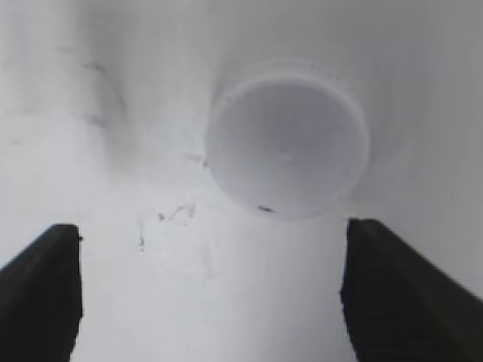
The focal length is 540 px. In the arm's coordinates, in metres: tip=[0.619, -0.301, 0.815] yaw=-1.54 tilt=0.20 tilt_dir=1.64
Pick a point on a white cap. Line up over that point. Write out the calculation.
White cap: at (288, 143)
Spot straight below the gripper: (231, 203)
Offset right in the picture: about 0.014 m
Offset up in the picture: about 0.022 m
Picture right, in the arm's axes = (cos(yaw), sin(yaw)) = (cos(-1.54), sin(-1.54)) = (0.031, -1.000)
Picture up, in the arm's axes = (-sin(yaw), cos(yaw)) = (1.000, 0.031)
Move = offset right * picture right + offset up * picture up = 0.014 * (0.031, -1.000) + 0.022 * (1.000, 0.031) = (0.022, -0.013) m
Target = tip + move = (0.619, -0.301) + (0.022, -0.013) = (0.641, -0.314) m
Distance to move = sqrt(0.022^2 + (-0.013)^2) = 0.026 m
Lined up already (within 0.02 m)? 0.026 >= 0.02, so no
